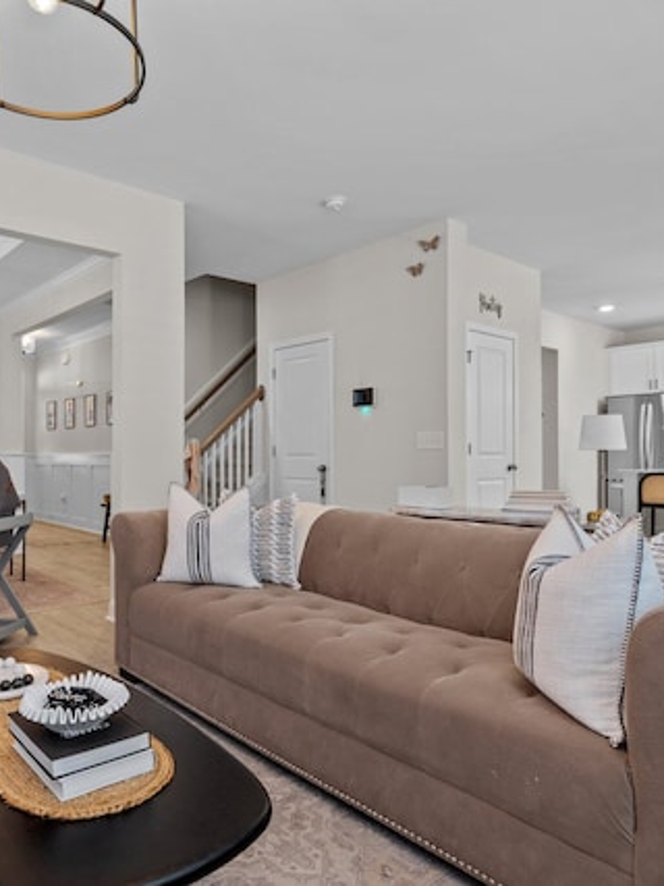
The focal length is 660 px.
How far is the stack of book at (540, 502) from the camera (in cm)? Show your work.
Edge pixels: (505, 500), (569, 501)
Actual span ≈ 32.9 cm
Span in the image = √((569 - 505)² + (501 - 500)²) = 64 px
Distance from the camera = focal length × actual span / span in the image = 660 × 32.9 / 64 = 339.3 cm
